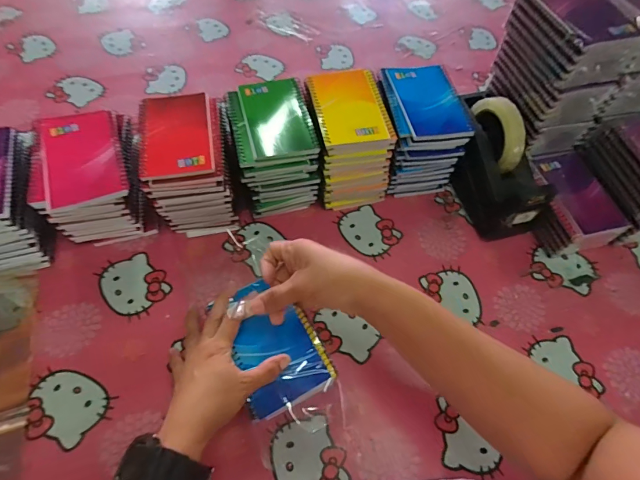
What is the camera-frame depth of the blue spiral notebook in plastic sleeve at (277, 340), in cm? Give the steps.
Edge pixels: (241, 288), (299, 403)
True span across the view ≈ 13.5 cm
Span in pixels = √((299 - 241)² + (403 - 288)²) = 129 px
Focal length ≈ 370 px
Distance = focal length × true span / span in pixels = 370 × 13.5 / 129 = 38.7 cm
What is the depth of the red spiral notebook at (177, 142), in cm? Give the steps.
Edge pixels: (177, 95), (177, 177)
True span across the view ≈ 10.0 cm
Span in pixels = 177 - 95 = 82 px
Distance = focal length × true span / span in pixels = 370 × 10.0 / 82 = 45.1 cm
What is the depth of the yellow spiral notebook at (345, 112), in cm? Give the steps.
Edge pixels: (339, 71), (363, 151)
True span across the view ≈ 11.1 cm
Span in pixels = √((363 - 339)² + (151 - 71)²) = 84 px
Distance = focal length × true span / span in pixels = 370 × 11.1 / 84 = 48.9 cm
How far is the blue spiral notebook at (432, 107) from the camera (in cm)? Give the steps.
Edge pixels: (381, 69), (471, 135)
True span across the view ≈ 15.0 cm
Span in pixels = √((471 - 381)² + (135 - 69)²) = 112 px
Distance = focal length × true span / span in pixels = 370 × 15.0 / 112 = 49.6 cm
